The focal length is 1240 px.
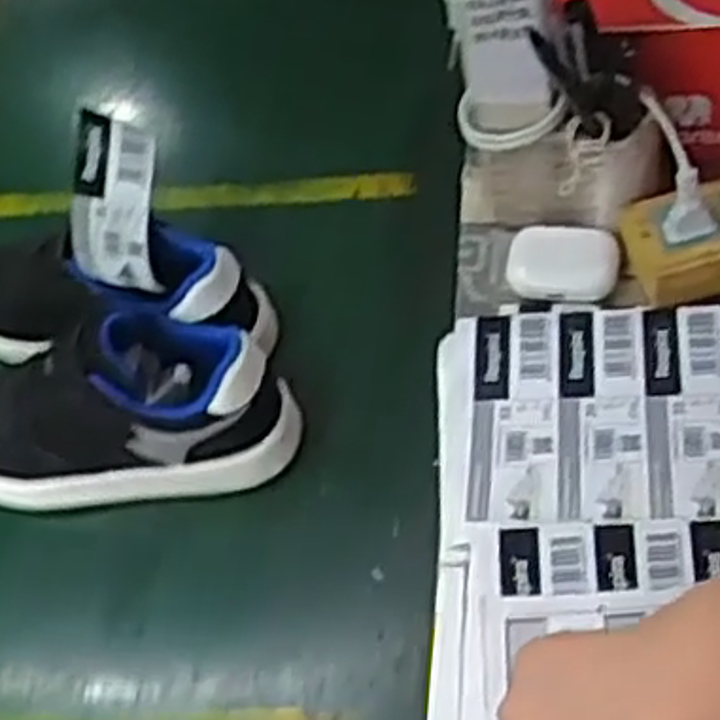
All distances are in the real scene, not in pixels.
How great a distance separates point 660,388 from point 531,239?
0.376ft

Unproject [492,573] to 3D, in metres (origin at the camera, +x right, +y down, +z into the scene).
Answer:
(0.060, 0.096, 0.558)

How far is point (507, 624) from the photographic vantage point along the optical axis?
544mm

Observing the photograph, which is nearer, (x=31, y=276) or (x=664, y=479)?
(x=664, y=479)

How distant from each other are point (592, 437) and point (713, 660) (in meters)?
0.198

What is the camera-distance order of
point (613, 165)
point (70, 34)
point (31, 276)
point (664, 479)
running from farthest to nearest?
point (70, 34) > point (31, 276) > point (613, 165) > point (664, 479)

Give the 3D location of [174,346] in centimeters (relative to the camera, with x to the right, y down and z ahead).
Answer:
(-9.6, -0.7, 65.6)

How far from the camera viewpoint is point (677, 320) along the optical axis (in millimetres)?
632

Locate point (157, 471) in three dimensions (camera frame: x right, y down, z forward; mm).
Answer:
(-103, 57, 650)

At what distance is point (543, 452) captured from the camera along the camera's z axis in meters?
0.602

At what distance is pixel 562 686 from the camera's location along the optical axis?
432 mm

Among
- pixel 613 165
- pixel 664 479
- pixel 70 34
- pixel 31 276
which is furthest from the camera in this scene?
pixel 70 34

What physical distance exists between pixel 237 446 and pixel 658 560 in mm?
223

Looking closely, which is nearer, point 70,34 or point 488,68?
point 488,68

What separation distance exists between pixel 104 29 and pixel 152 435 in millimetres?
761

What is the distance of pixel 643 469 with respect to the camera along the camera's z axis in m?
0.586

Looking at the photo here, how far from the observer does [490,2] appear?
0.584 m

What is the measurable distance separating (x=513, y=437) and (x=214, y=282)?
0.590ft

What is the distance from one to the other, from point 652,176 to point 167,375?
27.9 centimetres

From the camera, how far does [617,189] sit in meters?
0.648

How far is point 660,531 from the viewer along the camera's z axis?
55.3 cm

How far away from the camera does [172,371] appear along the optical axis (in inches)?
26.35

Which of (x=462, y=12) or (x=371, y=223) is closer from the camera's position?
(x=462, y=12)
